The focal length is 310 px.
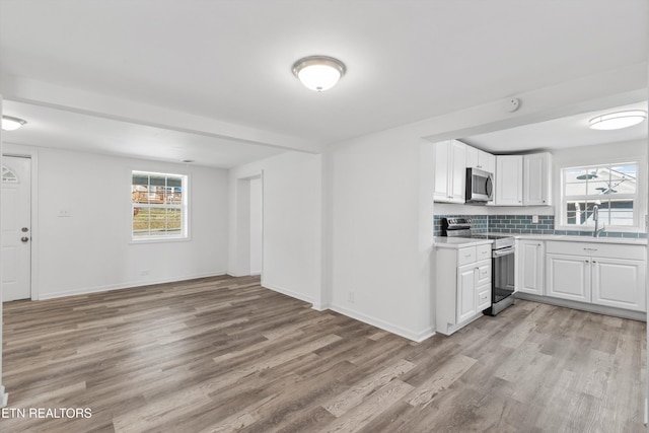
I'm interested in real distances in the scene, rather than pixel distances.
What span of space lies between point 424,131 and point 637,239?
135 inches

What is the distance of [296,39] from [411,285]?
256cm

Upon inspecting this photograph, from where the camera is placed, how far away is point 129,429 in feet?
6.11

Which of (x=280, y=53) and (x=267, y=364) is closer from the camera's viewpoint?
(x=280, y=53)

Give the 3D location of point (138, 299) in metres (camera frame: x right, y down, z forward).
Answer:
(-2.83, 1.26, 4.67)

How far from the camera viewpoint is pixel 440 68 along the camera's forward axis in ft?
6.69

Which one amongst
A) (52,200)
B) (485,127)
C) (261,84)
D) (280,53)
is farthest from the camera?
(52,200)

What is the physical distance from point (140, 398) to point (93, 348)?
121cm

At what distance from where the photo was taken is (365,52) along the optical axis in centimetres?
186

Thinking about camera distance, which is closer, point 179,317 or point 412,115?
point 412,115

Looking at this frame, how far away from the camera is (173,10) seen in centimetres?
148

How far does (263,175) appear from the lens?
5543 mm

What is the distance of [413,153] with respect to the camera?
3.25m

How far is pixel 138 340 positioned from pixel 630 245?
5.81 metres

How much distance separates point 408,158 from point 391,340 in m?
1.91

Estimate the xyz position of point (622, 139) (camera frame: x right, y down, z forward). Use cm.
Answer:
(410, -106, 423)

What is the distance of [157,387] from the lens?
2.31 meters

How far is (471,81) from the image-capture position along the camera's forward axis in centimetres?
222

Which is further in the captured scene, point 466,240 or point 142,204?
point 142,204

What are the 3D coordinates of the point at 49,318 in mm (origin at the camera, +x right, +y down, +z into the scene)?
(-3388, 1260, 3783)

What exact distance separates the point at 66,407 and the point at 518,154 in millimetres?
6186

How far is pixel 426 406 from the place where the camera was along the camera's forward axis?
2.11m

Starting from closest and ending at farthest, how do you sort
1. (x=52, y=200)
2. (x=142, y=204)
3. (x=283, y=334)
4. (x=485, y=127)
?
(x=485, y=127)
(x=283, y=334)
(x=52, y=200)
(x=142, y=204)
